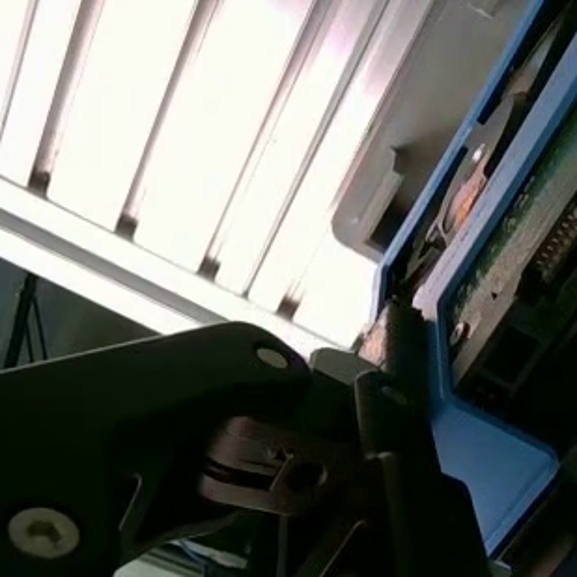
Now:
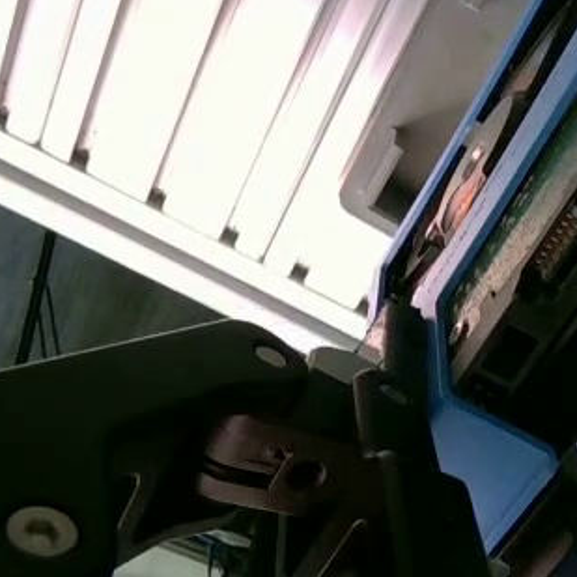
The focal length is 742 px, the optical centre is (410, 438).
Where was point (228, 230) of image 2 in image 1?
[208, 262]
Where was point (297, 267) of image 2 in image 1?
[286, 302]
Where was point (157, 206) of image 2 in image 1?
[128, 235]
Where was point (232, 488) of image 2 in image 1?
on the gripper
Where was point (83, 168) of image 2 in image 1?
[42, 194]
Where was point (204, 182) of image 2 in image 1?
[180, 208]
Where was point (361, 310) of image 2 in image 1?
hidden
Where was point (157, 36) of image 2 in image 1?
[123, 45]
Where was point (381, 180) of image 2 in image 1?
[378, 210]
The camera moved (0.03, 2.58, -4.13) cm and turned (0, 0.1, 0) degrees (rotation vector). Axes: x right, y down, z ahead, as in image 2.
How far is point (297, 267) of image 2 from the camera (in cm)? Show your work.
Same point in image 1: (286, 302)
Lens distortion: small
Corrected for the turn = (286, 302) rotated by (0, -0.1, 0) degrees = (285, 302)
Shift in y = 302 - 267 = 35 px
Pixels from centre = 302 - 438 = -136 px
Depth = (focal length * move down - pixels from centre * move ahead) / shift = (742 * 2.58 - (-136) * (-4.13)) / 35 = (1914.36 - 561.68) / 35 = 1352.68 / 35 = 38.6 cm
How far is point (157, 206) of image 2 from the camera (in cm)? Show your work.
Same point in image 1: (128, 235)
Lens distortion: small
Corrected for the turn = (128, 235) rotated by (0, -0.1, 0) degrees = (127, 235)
Shift in x = 127 - 157 = -30 px
Pixels from centre = 127 - 410 = -283 px
Depth = (focal length * move right - pixels from centre * move ahead) / shift = (742 * 0.03 - (-283) * (-4.13)) / (-30) = (22.26 - 1168.79) / (-30) = -1146.53 / (-30) = 38.2 cm
